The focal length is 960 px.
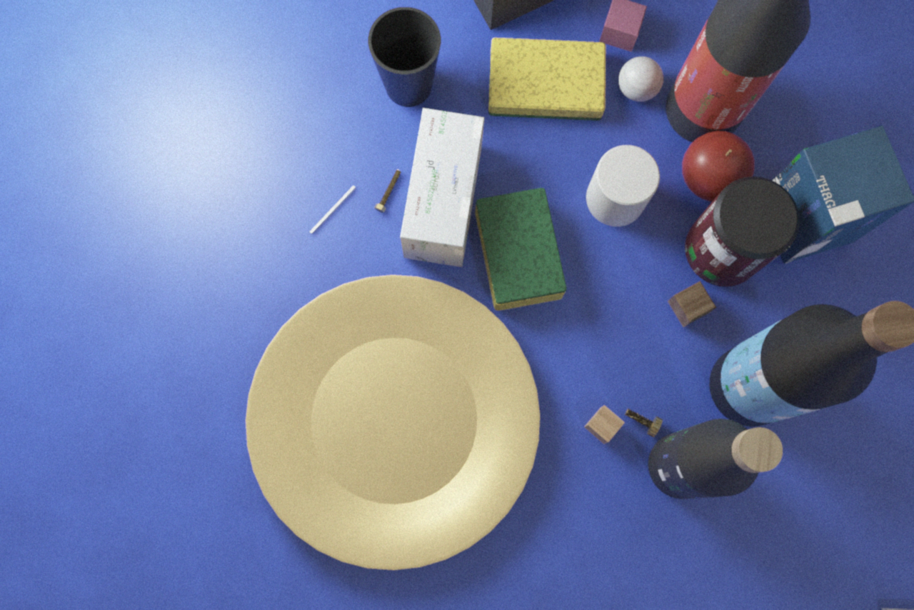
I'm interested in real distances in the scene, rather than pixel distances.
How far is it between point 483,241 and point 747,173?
25.3 centimetres

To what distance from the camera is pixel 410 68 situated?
0.958 metres

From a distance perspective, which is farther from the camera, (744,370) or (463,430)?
(463,430)

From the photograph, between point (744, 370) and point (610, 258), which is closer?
point (744, 370)

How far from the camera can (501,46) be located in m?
0.941

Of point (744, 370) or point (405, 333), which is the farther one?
point (405, 333)

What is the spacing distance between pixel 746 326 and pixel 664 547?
221mm

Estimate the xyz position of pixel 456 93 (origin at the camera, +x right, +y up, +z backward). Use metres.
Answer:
(0.000, 0.210, -0.958)

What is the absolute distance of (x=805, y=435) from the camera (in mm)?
889

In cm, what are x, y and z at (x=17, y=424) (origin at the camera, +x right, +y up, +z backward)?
(-40.5, -11.0, -88.4)

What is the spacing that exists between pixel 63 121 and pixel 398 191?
1.109 feet

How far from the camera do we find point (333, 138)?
0.946 m

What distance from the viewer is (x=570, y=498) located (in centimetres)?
87.5

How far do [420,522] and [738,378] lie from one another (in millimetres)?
305

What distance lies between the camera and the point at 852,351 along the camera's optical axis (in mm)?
645

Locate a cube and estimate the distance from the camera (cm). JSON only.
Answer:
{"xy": [623, 24], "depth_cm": 93.8}

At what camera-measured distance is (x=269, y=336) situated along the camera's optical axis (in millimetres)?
904

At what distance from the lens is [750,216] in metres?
0.818
